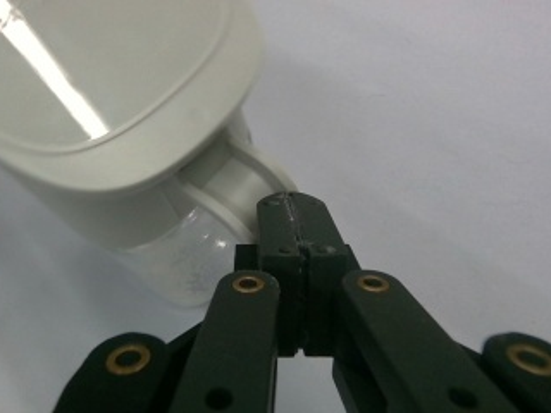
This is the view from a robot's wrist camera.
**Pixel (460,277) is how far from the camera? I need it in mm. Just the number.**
165

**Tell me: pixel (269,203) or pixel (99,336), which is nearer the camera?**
pixel (269,203)

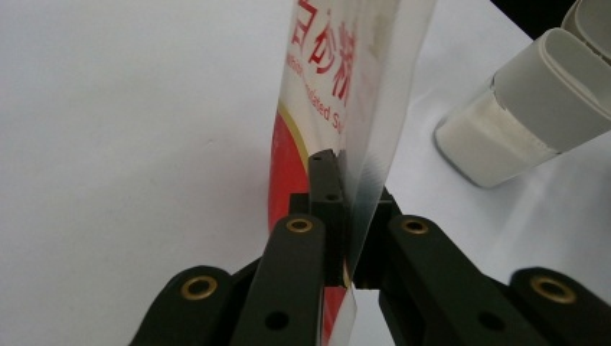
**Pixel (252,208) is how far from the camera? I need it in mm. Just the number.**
190

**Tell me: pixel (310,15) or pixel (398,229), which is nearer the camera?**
pixel (398,229)

